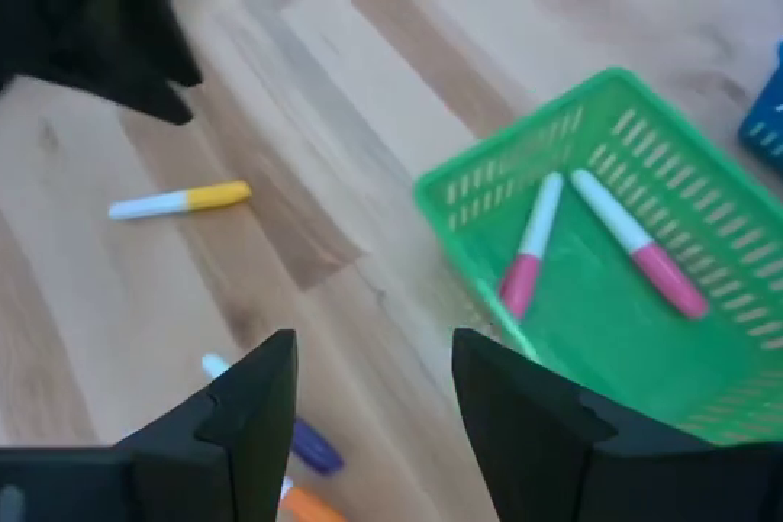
Where does the green tray at (699, 371) sit laterally compared with the fingertips?
=> Should be 15.7cm right.
Where does the pink-capped marker at (661, 270) sit laterally compared with the fingertips?
=> Should be 14.3cm right.
Please estimate how far the pink-capped marker at (661, 270) lies ahead of the gripper tips along its pointing axis.
=> Approximately 10.6cm.
Find the depth of the green tray at (699, 371).
=> 21.1cm.
Looking at the wrist feed, should the fingers be moved up or down to point at the green tray at (699, 371)?
=> Go down.
